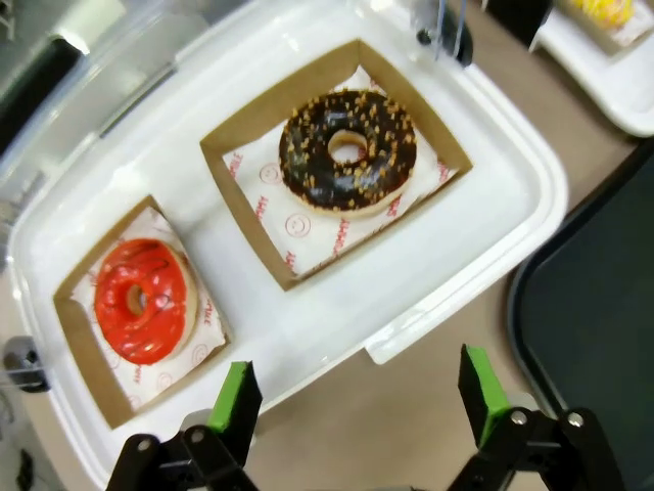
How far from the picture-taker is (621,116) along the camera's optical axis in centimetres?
20.9

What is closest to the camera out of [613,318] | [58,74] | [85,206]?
[58,74]

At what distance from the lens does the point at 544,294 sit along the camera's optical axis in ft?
0.75

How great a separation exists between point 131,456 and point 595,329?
0.28 metres

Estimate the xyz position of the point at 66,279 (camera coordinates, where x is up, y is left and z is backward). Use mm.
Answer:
(-25, 227, -267)

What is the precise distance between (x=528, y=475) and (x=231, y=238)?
289 mm

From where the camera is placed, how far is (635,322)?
21.0cm

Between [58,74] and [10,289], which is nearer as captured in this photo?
[58,74]

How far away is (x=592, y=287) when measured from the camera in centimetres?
22.1

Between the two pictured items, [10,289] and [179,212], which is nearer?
[179,212]

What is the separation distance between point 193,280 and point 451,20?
24.7 cm

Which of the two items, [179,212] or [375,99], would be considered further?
[179,212]

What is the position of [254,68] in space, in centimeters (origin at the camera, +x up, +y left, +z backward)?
(15.9, 6.2, -29.1)

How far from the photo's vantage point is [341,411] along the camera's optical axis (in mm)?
244

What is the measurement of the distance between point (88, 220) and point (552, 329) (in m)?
0.40

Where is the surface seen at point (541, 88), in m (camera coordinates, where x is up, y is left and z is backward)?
(0.131, -0.173, -0.245)

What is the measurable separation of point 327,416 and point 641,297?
0.26 m

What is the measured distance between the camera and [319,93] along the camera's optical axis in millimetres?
266

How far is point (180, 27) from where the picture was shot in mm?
259

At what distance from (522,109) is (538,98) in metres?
0.02

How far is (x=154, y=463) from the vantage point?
0.270ft

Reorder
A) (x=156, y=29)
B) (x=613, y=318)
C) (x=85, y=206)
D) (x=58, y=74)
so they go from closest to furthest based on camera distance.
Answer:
1. (x=58, y=74)
2. (x=613, y=318)
3. (x=156, y=29)
4. (x=85, y=206)

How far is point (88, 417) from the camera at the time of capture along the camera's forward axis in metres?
0.27
